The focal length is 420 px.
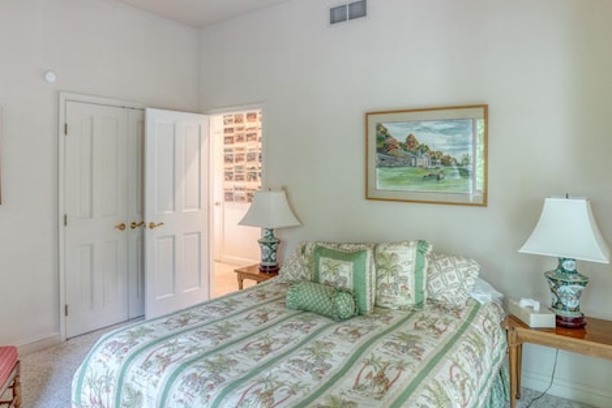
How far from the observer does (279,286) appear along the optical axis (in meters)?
3.01

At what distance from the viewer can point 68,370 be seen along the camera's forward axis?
2.92 meters

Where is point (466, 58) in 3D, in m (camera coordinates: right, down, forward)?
(1.11, -1.03, 2.98)

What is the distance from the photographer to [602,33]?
2584 mm

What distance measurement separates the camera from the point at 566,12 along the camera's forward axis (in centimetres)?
266

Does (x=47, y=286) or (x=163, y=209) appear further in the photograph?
(x=163, y=209)

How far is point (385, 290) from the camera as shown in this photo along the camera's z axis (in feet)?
8.72

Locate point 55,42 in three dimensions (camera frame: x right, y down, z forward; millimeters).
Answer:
(-2066, -1333, 3188)

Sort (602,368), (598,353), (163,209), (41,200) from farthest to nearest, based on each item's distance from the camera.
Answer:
(163,209)
(41,200)
(602,368)
(598,353)

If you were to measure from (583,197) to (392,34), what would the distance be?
67.9 inches

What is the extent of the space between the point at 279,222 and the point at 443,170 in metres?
1.38

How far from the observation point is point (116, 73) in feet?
12.0

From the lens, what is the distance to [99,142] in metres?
3.56

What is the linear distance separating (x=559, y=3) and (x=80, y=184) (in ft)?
12.4

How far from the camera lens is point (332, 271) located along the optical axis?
2.66 meters

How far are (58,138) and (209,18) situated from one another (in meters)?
1.93

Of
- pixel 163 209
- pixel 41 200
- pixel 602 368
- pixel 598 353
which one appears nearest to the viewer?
pixel 598 353

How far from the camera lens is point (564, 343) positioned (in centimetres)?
233

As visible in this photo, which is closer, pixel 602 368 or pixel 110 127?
pixel 602 368

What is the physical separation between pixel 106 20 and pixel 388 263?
3.19 meters

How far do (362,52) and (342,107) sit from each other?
463mm

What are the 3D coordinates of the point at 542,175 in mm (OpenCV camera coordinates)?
(1488, -189, 2786)

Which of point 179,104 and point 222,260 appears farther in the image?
point 222,260
